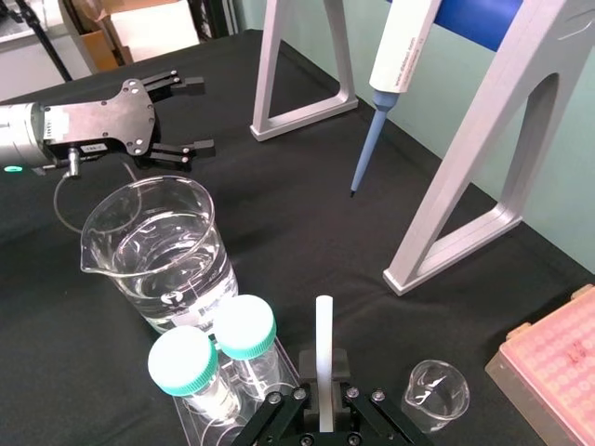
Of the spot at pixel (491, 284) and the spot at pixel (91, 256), the spot at pixel (491, 284) is lower.
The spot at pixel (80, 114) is 12.6 cm above the table.
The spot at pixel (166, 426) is 0.0 cm above the table.
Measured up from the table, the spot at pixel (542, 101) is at 16.2 cm.
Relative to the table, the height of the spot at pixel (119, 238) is 9.4 cm.
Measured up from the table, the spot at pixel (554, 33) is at 21.9 cm.
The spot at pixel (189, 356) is 12.3 cm above the table.
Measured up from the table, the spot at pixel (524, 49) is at 21.1 cm.
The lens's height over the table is 30.9 cm.
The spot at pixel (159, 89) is 12.1 cm above the table.
